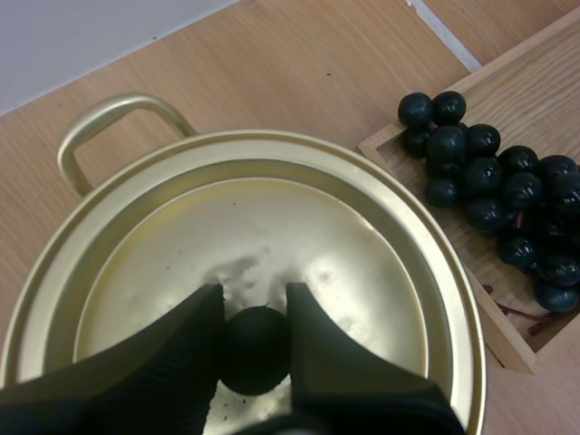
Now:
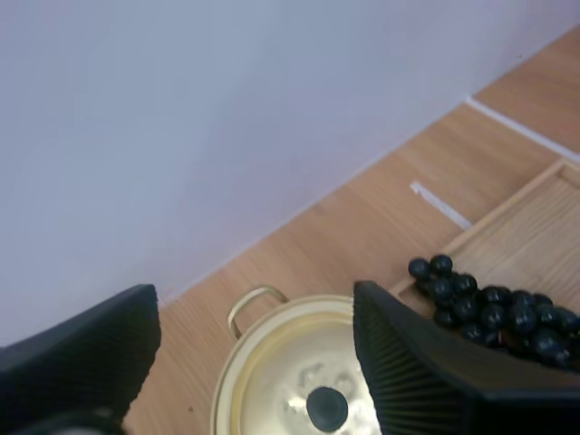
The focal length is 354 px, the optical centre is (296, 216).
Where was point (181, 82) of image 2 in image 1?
out of view
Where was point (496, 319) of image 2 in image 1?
[528, 194]
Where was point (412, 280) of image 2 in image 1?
[401, 129]
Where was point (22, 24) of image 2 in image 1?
out of view
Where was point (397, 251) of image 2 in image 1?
[371, 88]
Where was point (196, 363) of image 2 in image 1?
[21, 240]
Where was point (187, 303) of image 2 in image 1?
[3, 136]
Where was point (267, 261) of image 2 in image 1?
[160, 79]
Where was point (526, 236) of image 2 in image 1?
[551, 90]
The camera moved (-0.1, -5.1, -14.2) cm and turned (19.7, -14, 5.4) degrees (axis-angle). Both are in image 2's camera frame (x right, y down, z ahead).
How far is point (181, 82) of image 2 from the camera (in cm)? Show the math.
In image 1: out of view, so can't triangulate
Depth ≈ 24.7 cm
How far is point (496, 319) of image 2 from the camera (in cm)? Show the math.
In image 1: (528, 194)
Lens distortion: small
Corrected for the turn = (528, 194) rotated by (-19.7, 14, -5.4) degrees = (692, 295)
Parallax in x = 692 − 496 = 196 px
Pixels from centre = 692 − 296 = 396 px
Depth = (focal length × move right − pixels from centre × move ahead) ÷ parallax = (354 × (-0.1) − 396 × (-14.2)) ÷ 196 = (-35.4 − (-5623.2)) ÷ 196 = 5587.8 ÷ 196 = 28.5 cm
